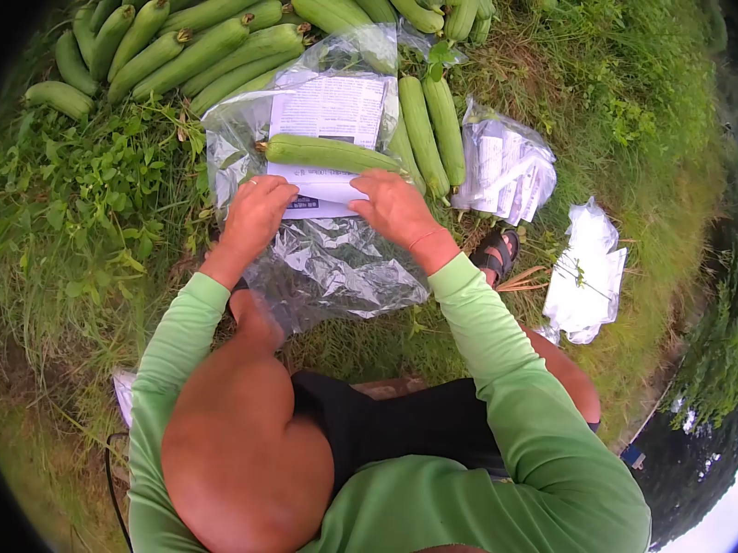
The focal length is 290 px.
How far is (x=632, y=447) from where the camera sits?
1521 mm

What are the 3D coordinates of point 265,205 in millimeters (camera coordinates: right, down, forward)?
(-140, -94, 353)

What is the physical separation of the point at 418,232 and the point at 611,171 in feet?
3.115

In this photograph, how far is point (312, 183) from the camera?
48.3cm

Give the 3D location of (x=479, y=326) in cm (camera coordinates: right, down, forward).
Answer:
(13.5, 6.1, 32.7)

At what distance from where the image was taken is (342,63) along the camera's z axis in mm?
390

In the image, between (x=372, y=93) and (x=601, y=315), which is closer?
(x=372, y=93)

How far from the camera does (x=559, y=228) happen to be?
65.4cm

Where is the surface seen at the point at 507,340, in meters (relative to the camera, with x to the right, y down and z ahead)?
(0.167, 0.078, 0.310)

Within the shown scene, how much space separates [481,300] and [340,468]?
0.861 ft

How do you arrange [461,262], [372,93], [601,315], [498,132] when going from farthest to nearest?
[601,315], [498,132], [372,93], [461,262]

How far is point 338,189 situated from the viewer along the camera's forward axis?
49.1 cm

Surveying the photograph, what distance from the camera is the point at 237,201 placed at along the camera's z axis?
1.221 feet

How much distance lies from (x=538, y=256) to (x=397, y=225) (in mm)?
551

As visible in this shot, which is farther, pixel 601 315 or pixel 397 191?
pixel 601 315

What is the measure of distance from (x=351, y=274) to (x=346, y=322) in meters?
0.135

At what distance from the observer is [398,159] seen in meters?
0.501

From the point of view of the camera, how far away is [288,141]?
0.409 m

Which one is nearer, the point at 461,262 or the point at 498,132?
the point at 461,262

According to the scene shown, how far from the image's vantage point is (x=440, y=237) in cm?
36.2

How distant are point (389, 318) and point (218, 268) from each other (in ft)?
1.296

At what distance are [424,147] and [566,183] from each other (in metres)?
0.431

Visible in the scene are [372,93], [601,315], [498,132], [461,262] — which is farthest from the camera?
[601,315]
